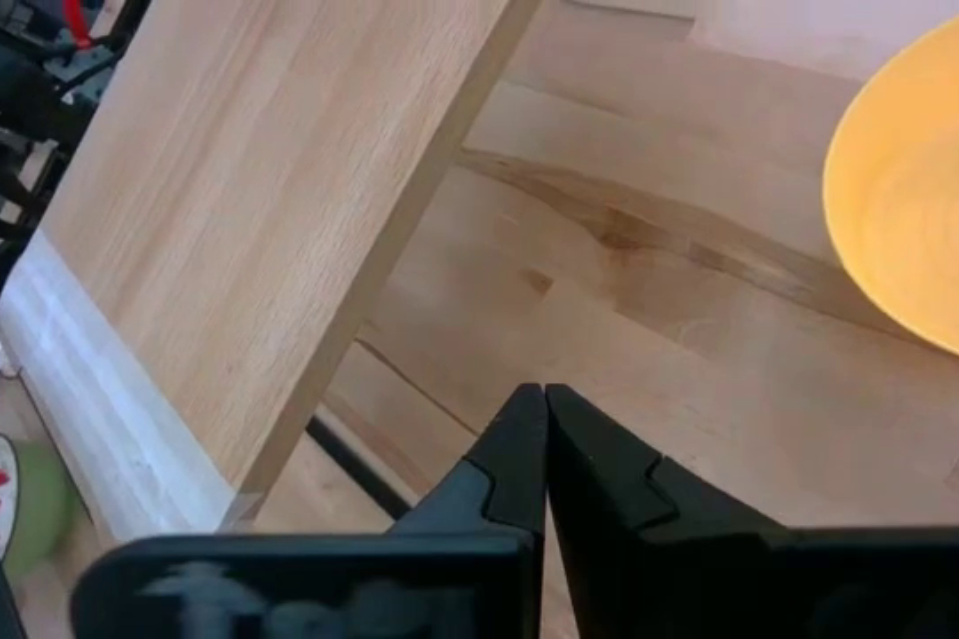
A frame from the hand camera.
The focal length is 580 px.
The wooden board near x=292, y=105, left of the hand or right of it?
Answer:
left
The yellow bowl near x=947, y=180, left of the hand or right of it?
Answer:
right
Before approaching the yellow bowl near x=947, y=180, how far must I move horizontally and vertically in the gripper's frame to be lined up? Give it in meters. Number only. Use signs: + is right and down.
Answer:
[0.151, -0.030]
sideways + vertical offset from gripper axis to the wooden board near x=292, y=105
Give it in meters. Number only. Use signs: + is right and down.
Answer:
[-0.077, -0.055]
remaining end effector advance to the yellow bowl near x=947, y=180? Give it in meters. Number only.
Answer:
0.117
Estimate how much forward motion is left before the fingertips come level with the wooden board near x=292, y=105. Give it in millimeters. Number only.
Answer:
99
